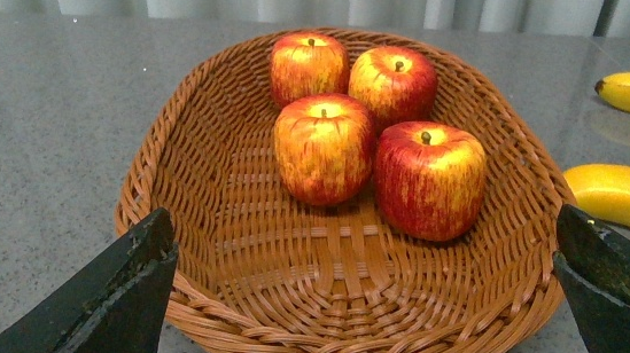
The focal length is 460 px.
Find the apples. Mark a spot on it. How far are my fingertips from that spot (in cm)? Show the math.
Where the fingertips would meet: at (355, 213), depth ≈ 10.2 cm
Apples: at (321, 150), depth ≈ 27.2 cm
Ahead = object depth - fingertip depth = 27.2 - 10.2 = 17.0 cm
Right of the fingertips ≈ -0.5 cm
Down from the fingertips ≈ -0.1 cm
Distance = √(ahead² + right² + down²) = √(17.0² + (-0.5)² + (-0.1)²) = 17.0 cm
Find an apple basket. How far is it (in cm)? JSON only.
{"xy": [179, 180], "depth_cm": 27.3}
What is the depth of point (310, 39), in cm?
38.1
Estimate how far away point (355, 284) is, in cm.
24.8
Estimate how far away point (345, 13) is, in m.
0.670
